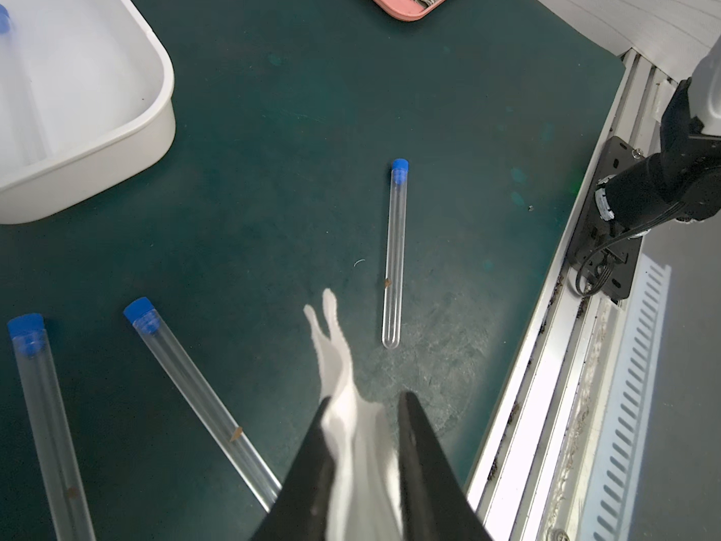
For a grab at the centre of this view, which way should the robot correct to get the white tub at (90, 52), left or right?
Answer: Left
To slide the white tub at (90, 52) toward the centre of the photo, which side of it should I push, right or left?
Answer: Left
Suppose a fan blew on the small blue cap at (25, 329) from the side that faces the centre of the picture. Which way would it get pushed, right or left?
Answer: Left
